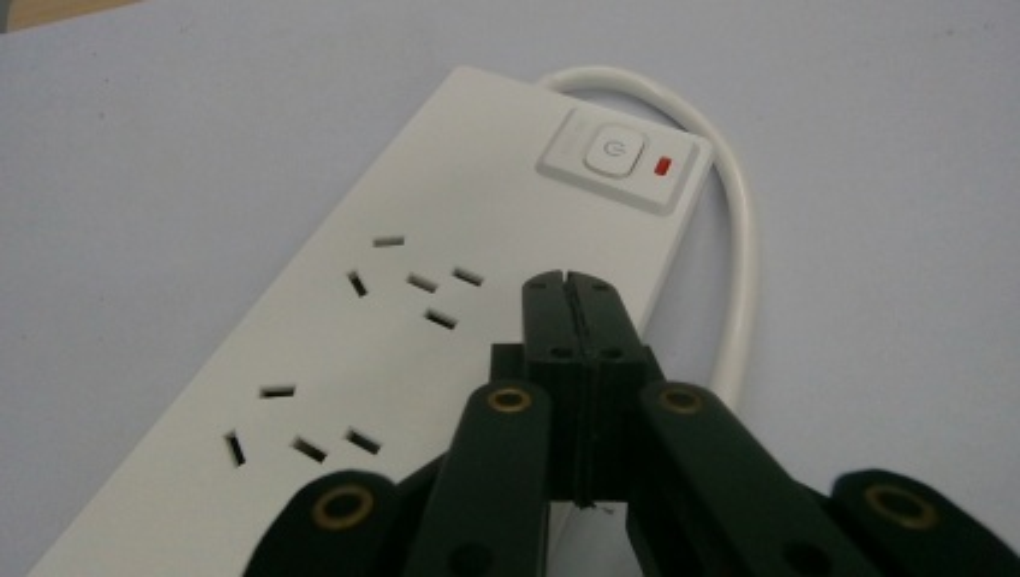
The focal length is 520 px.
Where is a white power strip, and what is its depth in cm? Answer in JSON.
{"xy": [525, 183], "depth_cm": 14.2}
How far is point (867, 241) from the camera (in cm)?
15.8
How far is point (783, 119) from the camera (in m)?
0.19
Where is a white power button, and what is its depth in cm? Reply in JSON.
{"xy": [617, 145], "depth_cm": 14.4}
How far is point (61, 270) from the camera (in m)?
0.16
